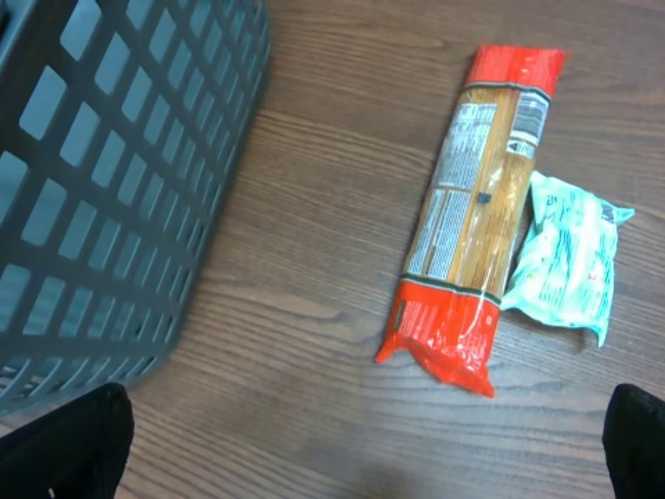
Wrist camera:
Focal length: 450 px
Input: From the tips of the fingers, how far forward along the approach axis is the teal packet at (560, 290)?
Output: Close to 8.5 inches.
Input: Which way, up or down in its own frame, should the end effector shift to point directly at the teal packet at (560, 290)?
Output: In the end effector's frame, pointing straight at the teal packet at (560, 290) requires the gripper to move down.
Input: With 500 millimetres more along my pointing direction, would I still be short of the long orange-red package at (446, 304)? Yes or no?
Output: no
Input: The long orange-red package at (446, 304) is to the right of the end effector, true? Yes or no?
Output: yes
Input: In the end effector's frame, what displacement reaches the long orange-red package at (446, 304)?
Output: Shift 2.5 inches to the right, 4.3 inches down and 8.2 inches forward.
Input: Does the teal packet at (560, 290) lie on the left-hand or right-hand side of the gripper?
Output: Pretty sure it's right.
